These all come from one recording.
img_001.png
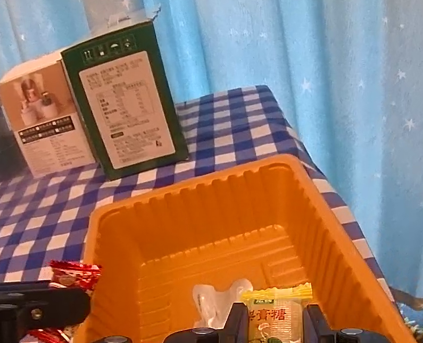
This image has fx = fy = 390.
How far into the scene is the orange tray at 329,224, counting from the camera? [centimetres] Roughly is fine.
29
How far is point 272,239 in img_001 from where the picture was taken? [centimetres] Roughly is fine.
38
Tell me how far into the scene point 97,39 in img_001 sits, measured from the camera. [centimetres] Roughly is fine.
47
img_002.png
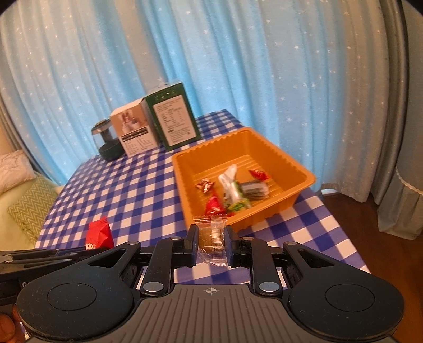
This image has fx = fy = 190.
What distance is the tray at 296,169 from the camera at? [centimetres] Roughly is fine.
32
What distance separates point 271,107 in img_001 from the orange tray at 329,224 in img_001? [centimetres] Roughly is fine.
39
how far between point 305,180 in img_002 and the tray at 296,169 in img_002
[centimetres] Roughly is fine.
4
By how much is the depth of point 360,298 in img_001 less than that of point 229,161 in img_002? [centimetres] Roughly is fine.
26
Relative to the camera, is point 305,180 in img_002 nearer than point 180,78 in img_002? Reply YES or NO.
YES
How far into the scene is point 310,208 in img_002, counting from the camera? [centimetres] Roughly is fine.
32
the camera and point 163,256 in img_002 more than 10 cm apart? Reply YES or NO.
NO
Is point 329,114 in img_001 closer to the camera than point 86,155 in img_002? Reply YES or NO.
YES
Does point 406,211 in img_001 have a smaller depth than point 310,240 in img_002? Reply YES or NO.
NO
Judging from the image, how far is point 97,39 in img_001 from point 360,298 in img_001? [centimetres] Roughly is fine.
42
